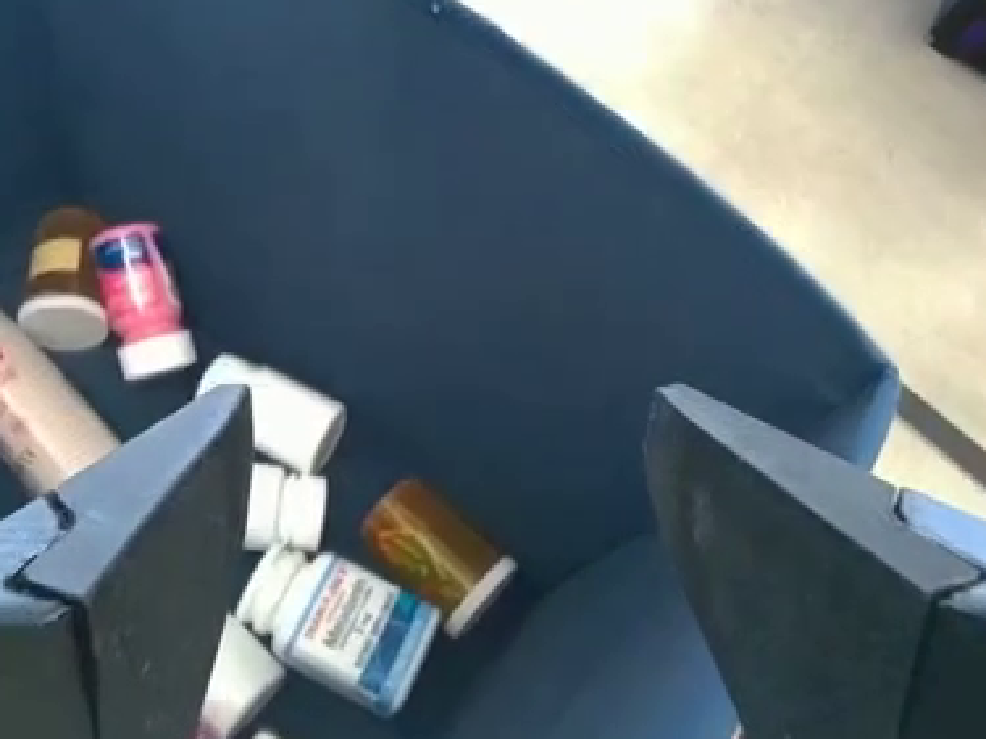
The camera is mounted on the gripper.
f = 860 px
Measured along the approach axis, the fingertips are short of the white cap seen at (164, 353) by 302 millimetres.
Pointing the fingers straight at the white bottle seen at (351, 627) calls for a shift of 29 millimetres left and 213 millimetres down.
The white bottle seen at (351, 627) lies ahead of the gripper tips, along the gripper axis, by 201 millimetres.
